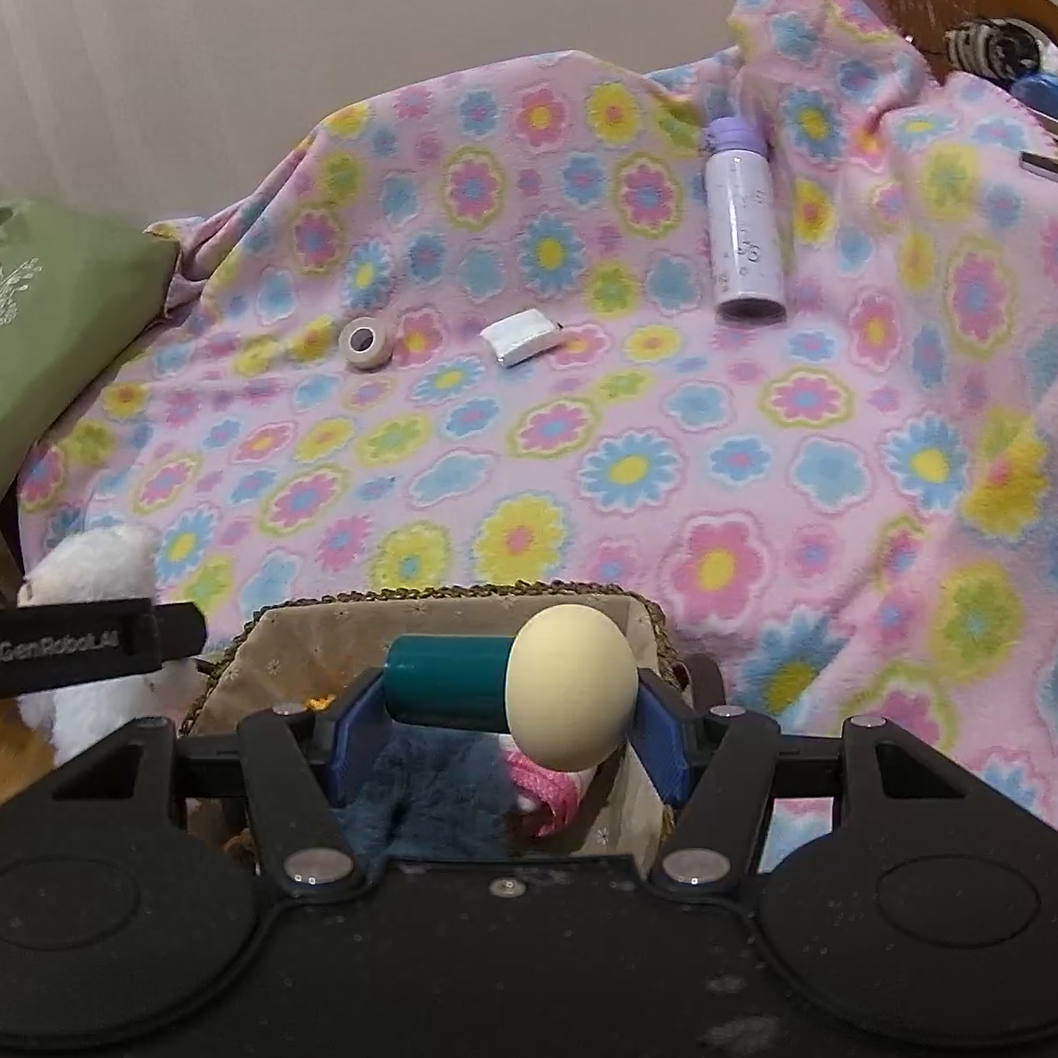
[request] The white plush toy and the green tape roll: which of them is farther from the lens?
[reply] The white plush toy
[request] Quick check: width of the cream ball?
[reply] 2.6 centimeters
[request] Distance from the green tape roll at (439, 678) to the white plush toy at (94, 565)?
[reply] 14.5 centimeters
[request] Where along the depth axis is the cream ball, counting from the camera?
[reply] 12.0 centimeters
